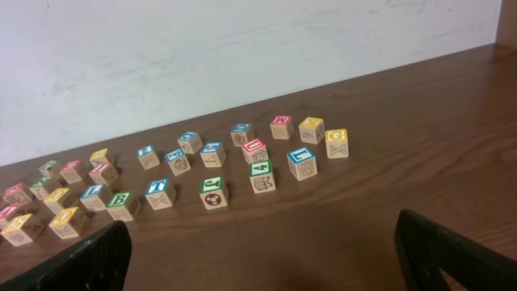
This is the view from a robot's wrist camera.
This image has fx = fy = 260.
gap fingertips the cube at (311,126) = 32.8 cm
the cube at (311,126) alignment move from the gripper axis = right: 8.3 cm, down: 7.2 cm
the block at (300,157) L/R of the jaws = right
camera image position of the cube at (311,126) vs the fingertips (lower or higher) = higher
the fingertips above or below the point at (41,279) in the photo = above
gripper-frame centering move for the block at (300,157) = right: 5.8 cm, down: 9.0 cm
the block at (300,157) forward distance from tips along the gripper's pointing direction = 24.0 cm
